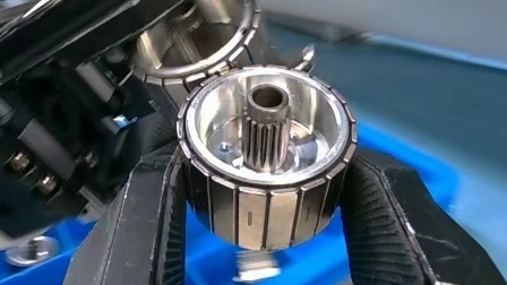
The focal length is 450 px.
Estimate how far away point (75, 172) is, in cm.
12.7
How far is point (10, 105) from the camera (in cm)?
11.2
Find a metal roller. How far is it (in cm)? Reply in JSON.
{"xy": [267, 135], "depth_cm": 8.4}
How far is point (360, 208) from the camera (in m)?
0.082
